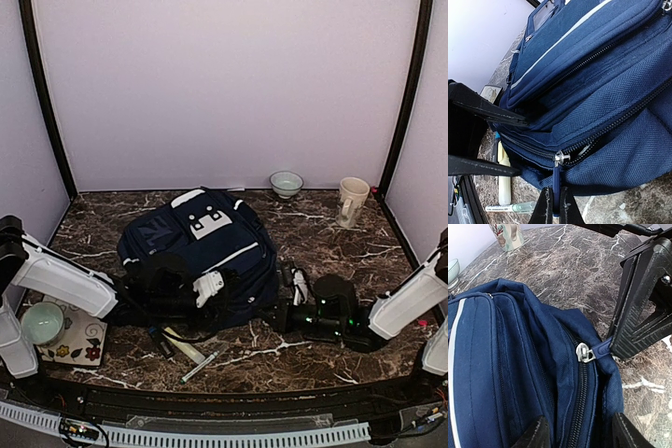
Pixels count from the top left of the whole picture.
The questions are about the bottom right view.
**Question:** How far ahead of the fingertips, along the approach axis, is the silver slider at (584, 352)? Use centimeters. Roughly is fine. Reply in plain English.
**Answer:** Only counting the approach direction, the silver slider at (584, 352) is forward of the fingertip plane by 4 centimeters.

